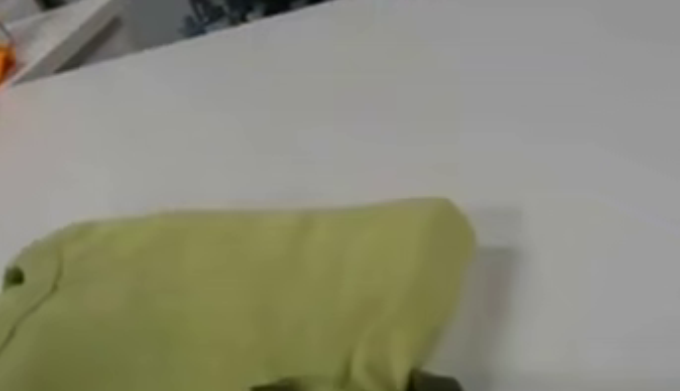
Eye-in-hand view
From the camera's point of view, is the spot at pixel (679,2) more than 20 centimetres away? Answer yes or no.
yes
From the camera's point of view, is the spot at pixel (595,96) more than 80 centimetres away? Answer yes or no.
no
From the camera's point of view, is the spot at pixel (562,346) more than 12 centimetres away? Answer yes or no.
yes
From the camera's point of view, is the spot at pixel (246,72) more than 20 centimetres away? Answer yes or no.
yes
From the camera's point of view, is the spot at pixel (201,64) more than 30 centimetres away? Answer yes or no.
yes
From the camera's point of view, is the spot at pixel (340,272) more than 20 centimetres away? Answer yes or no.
yes
